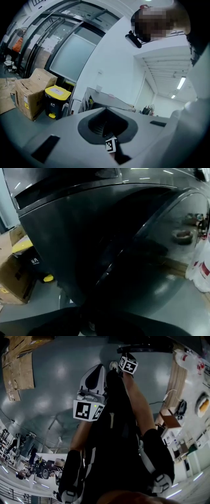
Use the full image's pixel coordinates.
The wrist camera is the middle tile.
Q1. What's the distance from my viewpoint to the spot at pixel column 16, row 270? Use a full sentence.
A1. The distance from the camera to the spot at pixel column 16, row 270 is 612 millimetres.

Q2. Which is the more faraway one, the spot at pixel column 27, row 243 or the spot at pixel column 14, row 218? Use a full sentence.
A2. As for the spot at pixel column 27, row 243 and the spot at pixel column 14, row 218, the farther away is the spot at pixel column 14, row 218.

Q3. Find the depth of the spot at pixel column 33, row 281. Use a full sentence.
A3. The z-distance from the camera to the spot at pixel column 33, row 281 is 829 millimetres.

